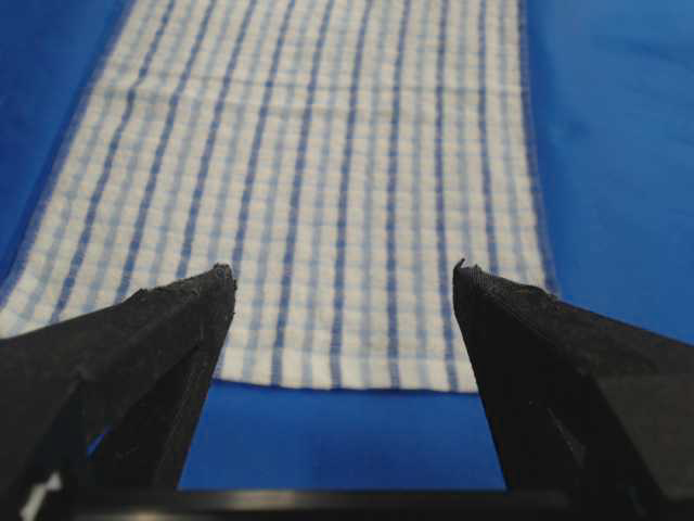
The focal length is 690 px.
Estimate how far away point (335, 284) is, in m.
0.341
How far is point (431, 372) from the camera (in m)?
0.315
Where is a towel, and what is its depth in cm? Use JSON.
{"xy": [333, 149], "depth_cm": 39.2}
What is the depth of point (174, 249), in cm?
35.0
